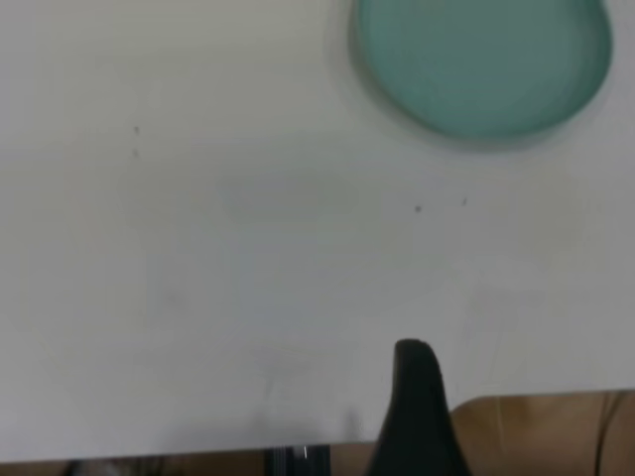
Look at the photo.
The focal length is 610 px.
**Let me know the depth of the green plate at pixel (484, 60). In millimeters, please.**
470 mm

**depth of pixel (516, 443)
In millimeters, please.**
399 mm

**How far away from the viewer does pixel (233, 337) sit, in millimeters?**
402 mm

**Estimate the real-world distance between the green plate at pixel (484, 60) and pixel (303, 393). In millimeters, please.**
284 mm

**Tell me how far into the scene pixel (365, 246) sits, measured from the camera. In millimeters, please.**
425 mm

**Distance, pixel (233, 337) to pixel (456, 239), in millimeters?**
170 mm

